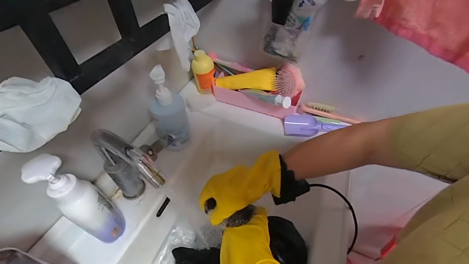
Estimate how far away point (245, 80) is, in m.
0.577
